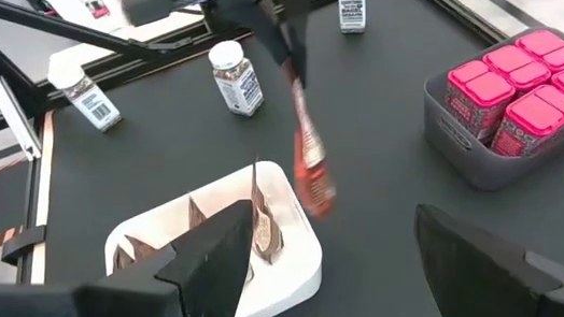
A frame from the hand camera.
- From this vantage point, how far off is the spot at pixel (142, 248)? A rough figure will do.
- 32 cm.
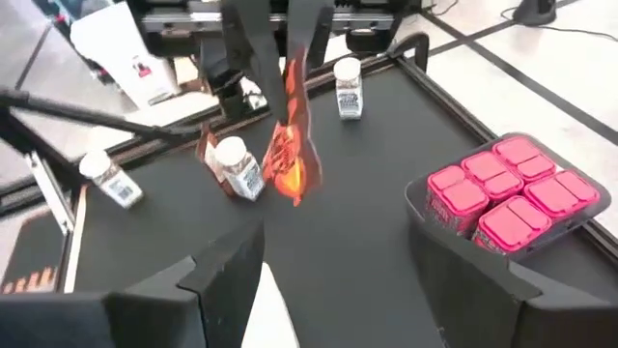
- From this vantage point, how far off is the spot at pixel (118, 234)? A rough figure will do.
- 55 cm.
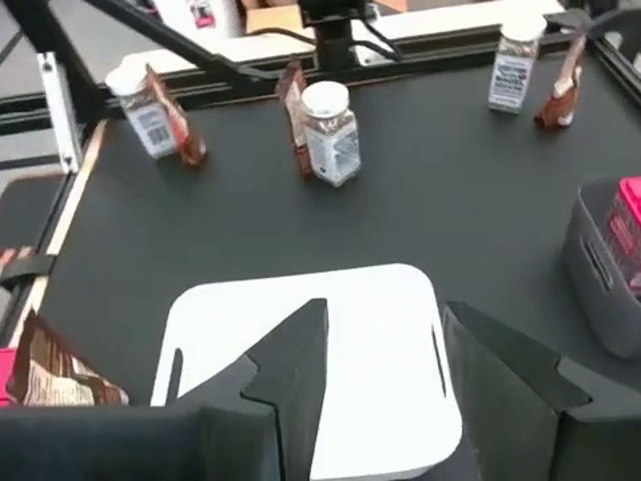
- From this vantage point, how far off is the spot at pixel (342, 64)? A rough figure will do.
- 62 cm.
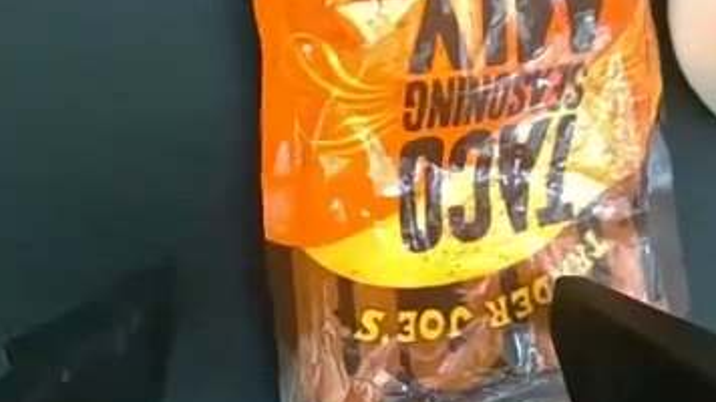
- From this vantage point, how far off is the spot at pixel (342, 210)? A rough figure will do.
- 9 cm.
